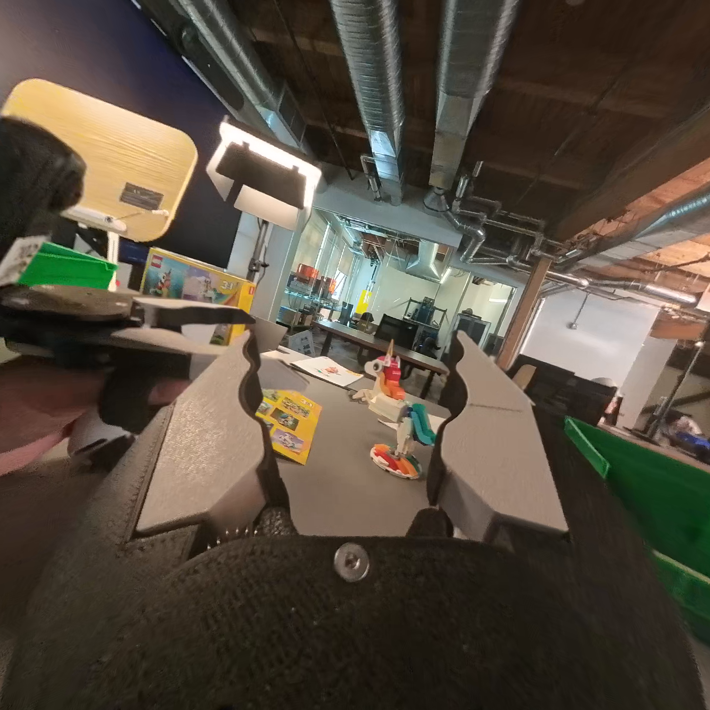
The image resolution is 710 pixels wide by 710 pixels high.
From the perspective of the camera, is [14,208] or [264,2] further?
[264,2]

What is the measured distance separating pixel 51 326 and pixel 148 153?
0.625 meters

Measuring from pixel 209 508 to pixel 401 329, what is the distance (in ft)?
11.424

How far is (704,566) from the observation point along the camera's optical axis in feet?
1.245

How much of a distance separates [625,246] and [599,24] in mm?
2174

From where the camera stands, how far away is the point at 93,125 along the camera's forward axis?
566mm

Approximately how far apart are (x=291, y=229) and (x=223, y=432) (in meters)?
0.916

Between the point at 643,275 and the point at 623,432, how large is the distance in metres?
4.017

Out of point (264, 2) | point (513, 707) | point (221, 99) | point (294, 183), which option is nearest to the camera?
point (513, 707)

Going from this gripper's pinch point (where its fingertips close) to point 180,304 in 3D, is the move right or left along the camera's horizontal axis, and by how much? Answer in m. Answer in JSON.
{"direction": "left", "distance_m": 0.139}

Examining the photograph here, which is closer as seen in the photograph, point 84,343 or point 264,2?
point 84,343

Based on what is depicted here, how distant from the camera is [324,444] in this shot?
345 mm

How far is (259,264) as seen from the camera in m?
0.892

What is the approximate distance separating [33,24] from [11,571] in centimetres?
182.8

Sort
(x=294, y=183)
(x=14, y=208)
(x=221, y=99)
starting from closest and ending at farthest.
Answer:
(x=14, y=208), (x=294, y=183), (x=221, y=99)

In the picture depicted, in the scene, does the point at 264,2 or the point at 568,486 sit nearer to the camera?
the point at 568,486

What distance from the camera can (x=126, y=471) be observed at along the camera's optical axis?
69 millimetres

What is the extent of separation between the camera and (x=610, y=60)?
2.346 meters

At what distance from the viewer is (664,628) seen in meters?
0.046

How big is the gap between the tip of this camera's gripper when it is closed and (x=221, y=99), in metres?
2.382

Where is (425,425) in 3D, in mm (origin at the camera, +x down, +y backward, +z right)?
(79, -333, 79)

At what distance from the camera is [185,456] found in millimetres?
73

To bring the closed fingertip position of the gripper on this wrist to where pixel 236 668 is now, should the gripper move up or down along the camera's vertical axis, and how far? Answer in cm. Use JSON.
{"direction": "down", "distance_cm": 5.5}

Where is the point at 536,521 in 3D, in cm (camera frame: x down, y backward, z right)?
(3.3, -6.0, 3.6)

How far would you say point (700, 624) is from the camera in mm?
230

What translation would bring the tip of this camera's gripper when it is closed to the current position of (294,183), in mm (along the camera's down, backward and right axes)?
(-347, -473, -126)

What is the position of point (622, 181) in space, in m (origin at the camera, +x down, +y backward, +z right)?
(-1.737, -2.973, 2.667)
